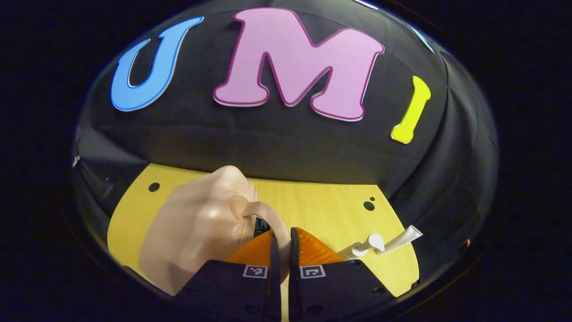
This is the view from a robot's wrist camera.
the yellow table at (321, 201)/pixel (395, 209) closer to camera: the yellow table at (321, 201)
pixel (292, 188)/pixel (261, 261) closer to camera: pixel (261, 261)
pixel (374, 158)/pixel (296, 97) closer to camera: pixel (296, 97)
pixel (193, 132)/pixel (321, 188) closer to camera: pixel (193, 132)
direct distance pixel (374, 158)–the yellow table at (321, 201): 0.268 meters
